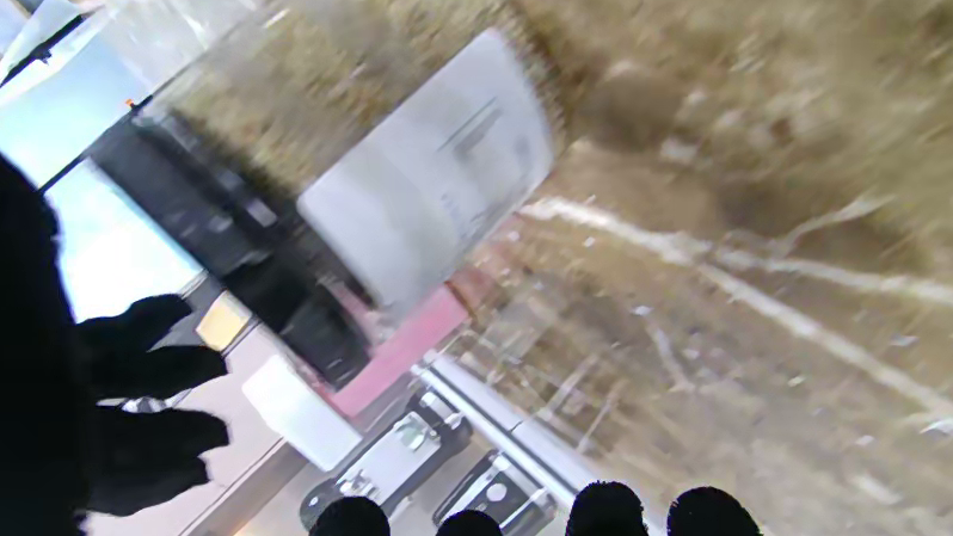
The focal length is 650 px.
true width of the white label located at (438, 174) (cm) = 3.6
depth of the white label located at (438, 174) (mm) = 140
